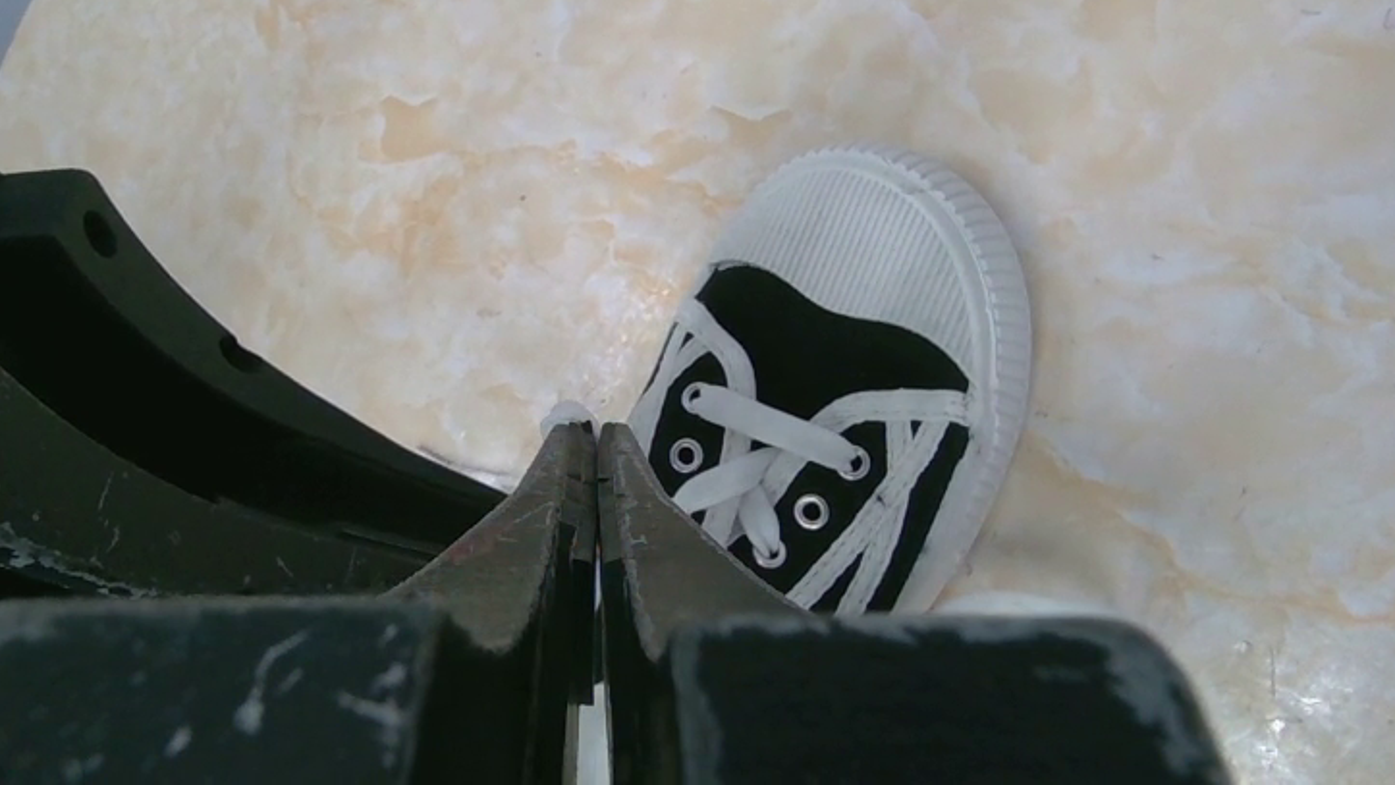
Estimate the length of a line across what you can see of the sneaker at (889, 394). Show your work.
Real size ≈ 9.2 cm
Edges: (693, 296), (1010, 455)
Apparent size = √((1010 - 693)² + (455 - 296)²) = 355 px
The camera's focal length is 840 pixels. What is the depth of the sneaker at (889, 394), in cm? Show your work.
Depth = focal length · real size / apparent size = 840 · 9.2 / 355 = 21.8 cm
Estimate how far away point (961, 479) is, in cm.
20.3
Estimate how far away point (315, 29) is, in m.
0.38
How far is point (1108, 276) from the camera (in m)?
0.23
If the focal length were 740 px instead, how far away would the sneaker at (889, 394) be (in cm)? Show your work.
Depth = focal length · real size / apparent size = 740 · 9.2 / 355 = 19.2 cm
